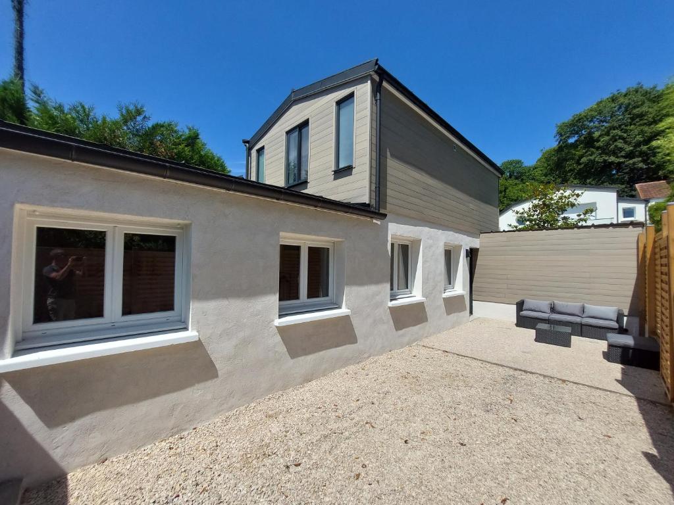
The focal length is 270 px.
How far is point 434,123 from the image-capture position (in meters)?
7.82

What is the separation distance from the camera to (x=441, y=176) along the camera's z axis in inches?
327

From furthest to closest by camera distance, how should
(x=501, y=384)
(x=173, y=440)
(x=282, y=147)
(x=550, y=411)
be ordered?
(x=282, y=147) > (x=501, y=384) > (x=550, y=411) > (x=173, y=440)

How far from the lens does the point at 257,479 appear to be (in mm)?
2516

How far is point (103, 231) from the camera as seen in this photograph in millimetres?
2883

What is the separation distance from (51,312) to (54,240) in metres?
0.70

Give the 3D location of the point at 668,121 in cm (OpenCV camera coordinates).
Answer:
(665, -262, 544)

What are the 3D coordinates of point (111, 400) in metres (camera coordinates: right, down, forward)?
(-2.23, 1.47, 2.68)

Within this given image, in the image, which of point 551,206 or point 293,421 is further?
point 551,206

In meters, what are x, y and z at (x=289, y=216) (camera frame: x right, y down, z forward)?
(-0.74, -0.56, 4.25)

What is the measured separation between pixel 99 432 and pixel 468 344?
6986mm

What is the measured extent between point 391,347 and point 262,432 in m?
3.58

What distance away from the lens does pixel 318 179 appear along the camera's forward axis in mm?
7320

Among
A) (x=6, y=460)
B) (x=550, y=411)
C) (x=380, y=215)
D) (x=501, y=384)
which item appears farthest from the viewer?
(x=380, y=215)

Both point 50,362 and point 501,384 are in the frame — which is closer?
point 50,362

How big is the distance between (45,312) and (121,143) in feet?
47.8

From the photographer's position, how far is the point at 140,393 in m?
2.85

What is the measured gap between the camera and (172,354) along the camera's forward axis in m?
3.04

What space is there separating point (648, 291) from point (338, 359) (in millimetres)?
7789

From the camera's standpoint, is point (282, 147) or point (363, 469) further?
point (282, 147)

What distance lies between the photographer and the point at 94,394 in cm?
259

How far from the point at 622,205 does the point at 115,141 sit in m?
38.8

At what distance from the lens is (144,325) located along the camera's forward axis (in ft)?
10.2
